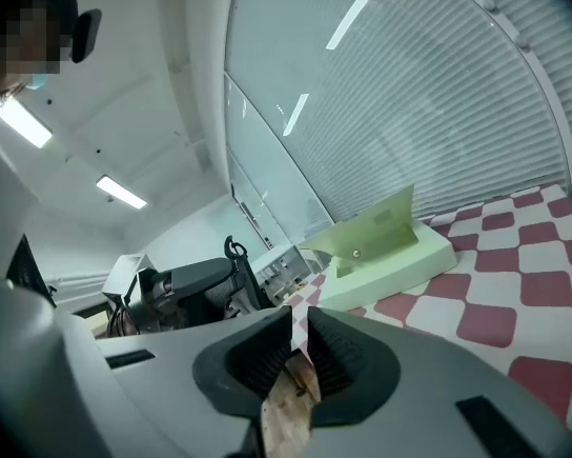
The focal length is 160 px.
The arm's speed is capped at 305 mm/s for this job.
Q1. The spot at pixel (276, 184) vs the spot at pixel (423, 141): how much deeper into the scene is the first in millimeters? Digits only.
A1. 1099

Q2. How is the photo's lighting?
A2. The scene is lit by bright overhead strip lights with a cool, slightly greenish tint.

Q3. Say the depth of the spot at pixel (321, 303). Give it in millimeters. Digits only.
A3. 364

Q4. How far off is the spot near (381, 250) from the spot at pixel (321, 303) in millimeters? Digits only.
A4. 211

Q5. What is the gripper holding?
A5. Nothing that can be seen.

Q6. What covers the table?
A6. The table has a red and white checkered covering.

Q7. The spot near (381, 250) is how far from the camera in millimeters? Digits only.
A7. 378

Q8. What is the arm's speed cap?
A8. The arm's speed is capped at 305 mm/s.

